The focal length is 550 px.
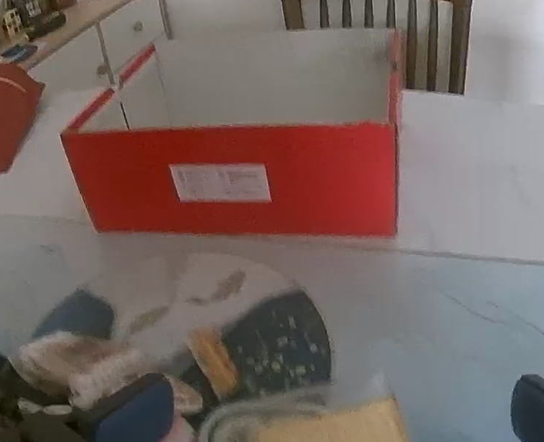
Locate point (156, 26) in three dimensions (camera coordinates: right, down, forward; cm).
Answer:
(-30.4, -49.4, 131.4)

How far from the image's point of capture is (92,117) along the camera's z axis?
0.469 m

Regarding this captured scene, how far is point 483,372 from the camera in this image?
0.316 meters

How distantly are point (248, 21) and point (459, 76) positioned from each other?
0.538 m

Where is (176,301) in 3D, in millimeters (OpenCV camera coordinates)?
(-73, 60, 410)

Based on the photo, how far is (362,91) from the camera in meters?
0.563

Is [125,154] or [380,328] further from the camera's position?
[125,154]

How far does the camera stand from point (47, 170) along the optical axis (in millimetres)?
612

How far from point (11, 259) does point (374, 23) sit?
3.350ft

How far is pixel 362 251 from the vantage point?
1.386ft

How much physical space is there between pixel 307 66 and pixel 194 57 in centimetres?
12.5

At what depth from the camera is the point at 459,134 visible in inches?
21.29

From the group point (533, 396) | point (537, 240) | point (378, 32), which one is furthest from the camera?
point (378, 32)

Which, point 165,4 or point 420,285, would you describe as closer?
point 420,285

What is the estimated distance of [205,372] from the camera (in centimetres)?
33.6

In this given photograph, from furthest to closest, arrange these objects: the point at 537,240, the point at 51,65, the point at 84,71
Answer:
the point at 84,71 > the point at 51,65 > the point at 537,240

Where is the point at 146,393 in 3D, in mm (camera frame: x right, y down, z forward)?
(-28, 37, 114)

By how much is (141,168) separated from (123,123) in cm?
11.6

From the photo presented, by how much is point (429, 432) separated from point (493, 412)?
0.137 ft

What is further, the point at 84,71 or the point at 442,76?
the point at 442,76

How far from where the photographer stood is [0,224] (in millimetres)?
537

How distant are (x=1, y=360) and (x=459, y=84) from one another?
109.7 centimetres

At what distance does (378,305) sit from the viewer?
376 mm
